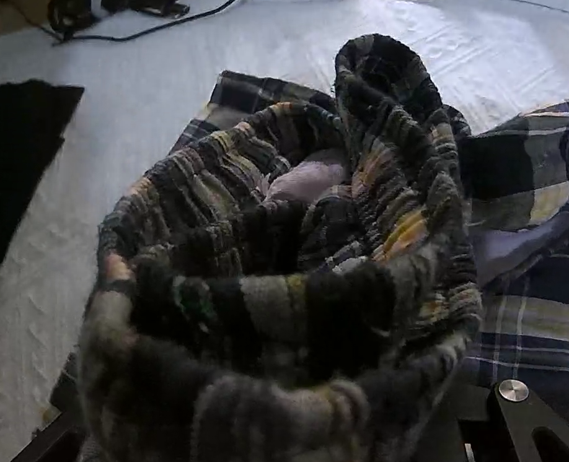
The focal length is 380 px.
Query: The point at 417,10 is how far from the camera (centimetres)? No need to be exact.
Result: Approx. 24 cm
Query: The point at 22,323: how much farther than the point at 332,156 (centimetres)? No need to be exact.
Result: Approx. 5 cm
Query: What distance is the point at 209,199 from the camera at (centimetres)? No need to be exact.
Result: Approx. 10 cm
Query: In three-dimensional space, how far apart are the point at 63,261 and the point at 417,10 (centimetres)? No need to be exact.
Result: Approx. 29 cm
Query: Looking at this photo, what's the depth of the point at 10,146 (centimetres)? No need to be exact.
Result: Approx. 21 cm
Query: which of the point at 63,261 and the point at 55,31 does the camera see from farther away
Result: The point at 55,31
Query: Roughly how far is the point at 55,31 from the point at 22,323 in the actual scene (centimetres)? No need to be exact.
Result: Approx. 29 cm
